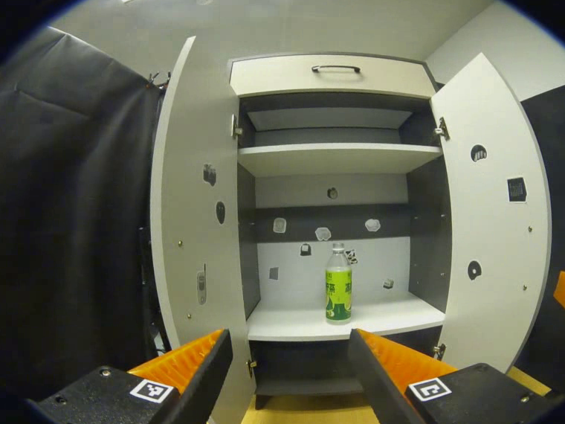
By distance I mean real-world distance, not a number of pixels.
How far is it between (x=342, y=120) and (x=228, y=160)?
0.429 metres

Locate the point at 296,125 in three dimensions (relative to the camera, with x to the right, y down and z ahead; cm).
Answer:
(4.2, -31.4, 71.1)

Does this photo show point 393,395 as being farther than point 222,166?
No

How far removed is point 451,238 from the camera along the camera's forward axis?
0.429m

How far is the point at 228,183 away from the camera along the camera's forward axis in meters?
0.417

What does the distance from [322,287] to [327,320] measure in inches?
8.03

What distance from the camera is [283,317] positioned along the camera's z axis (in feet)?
1.791

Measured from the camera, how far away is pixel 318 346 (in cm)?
63.3

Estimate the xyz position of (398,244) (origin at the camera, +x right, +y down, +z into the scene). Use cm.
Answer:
(36.4, 11.1, 67.9)

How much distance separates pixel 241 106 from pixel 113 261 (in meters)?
0.634

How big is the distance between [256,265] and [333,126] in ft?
1.815

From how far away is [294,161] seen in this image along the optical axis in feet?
1.908

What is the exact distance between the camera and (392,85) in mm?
447

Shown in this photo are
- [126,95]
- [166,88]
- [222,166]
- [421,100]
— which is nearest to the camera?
[222,166]

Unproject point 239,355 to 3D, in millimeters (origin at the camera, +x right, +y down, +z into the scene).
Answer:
(-83, 302, 362)

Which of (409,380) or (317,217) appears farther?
(317,217)

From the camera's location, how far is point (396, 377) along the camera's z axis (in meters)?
0.077

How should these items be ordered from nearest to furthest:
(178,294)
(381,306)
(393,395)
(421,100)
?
1. (393,395)
2. (178,294)
3. (421,100)
4. (381,306)

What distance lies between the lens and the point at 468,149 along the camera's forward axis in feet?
1.105

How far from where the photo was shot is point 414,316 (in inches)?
17.95

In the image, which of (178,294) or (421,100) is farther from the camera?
(421,100)

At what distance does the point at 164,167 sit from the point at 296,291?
60.7 cm

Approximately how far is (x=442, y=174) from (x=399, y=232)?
0.282 metres
